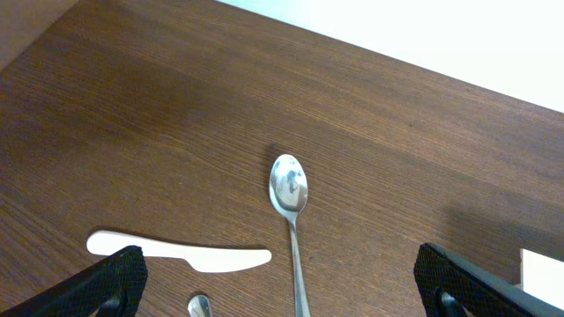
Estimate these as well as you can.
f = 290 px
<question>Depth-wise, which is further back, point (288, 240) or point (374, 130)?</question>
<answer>point (374, 130)</answer>
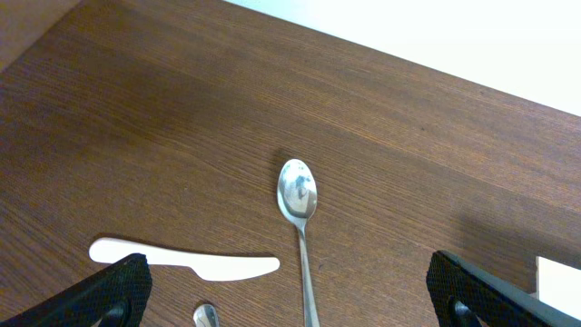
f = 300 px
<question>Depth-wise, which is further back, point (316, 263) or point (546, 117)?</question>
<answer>point (546, 117)</answer>
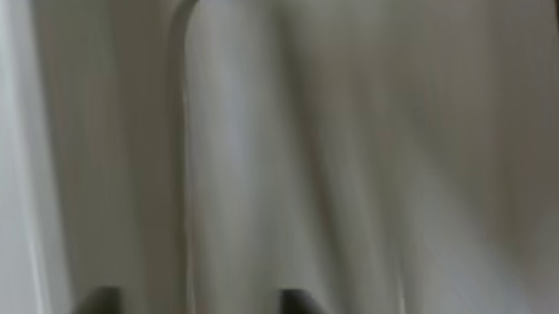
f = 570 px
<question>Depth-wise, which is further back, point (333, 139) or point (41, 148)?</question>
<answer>point (333, 139)</answer>
